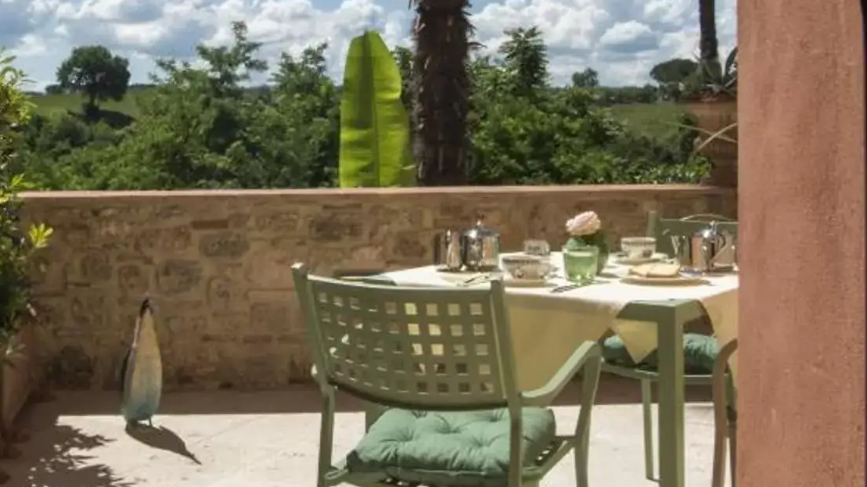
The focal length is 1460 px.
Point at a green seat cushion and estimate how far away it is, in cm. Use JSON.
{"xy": [450, 446], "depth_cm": 275.7}
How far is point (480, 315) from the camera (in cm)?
258.6
